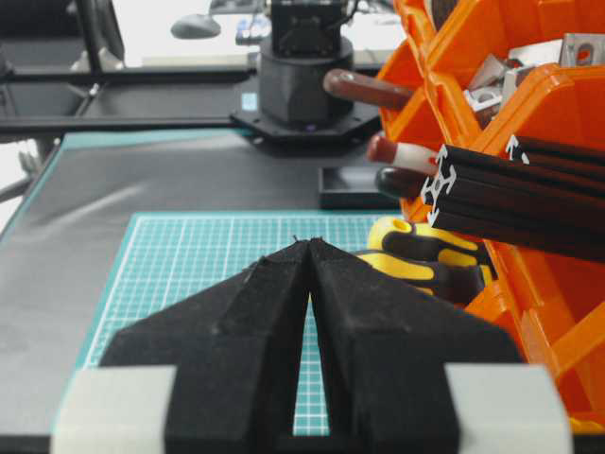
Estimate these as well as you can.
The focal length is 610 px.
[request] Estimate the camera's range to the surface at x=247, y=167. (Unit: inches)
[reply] roughly 26.2 in
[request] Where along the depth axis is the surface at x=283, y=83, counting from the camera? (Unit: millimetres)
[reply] roughly 674 mm
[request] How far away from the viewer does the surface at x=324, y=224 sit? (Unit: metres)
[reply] roughly 0.587 m
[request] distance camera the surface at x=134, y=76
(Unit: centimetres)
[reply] roughly 88.3 cm
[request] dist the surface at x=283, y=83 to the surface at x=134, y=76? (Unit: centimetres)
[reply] roughly 30.8 cm
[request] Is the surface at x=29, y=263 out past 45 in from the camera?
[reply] no
